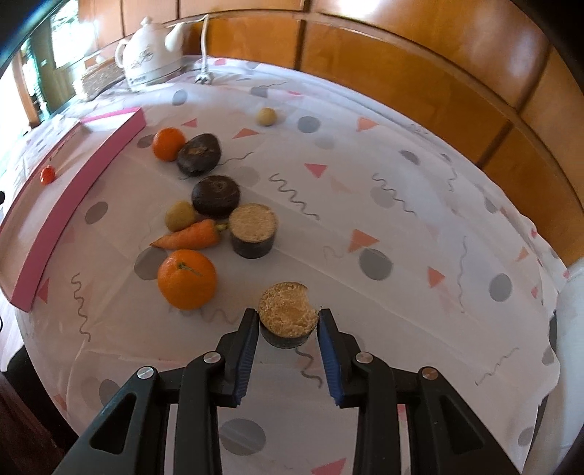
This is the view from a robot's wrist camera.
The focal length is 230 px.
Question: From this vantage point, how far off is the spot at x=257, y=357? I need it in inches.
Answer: 5.5 in

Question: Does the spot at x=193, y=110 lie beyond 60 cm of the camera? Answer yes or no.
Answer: no

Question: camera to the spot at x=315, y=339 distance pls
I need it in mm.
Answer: 150 mm

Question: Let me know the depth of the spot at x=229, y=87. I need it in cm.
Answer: 26.9 cm

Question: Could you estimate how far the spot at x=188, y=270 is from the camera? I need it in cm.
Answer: 12.8 cm

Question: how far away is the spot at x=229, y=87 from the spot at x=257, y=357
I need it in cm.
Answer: 35.9 cm

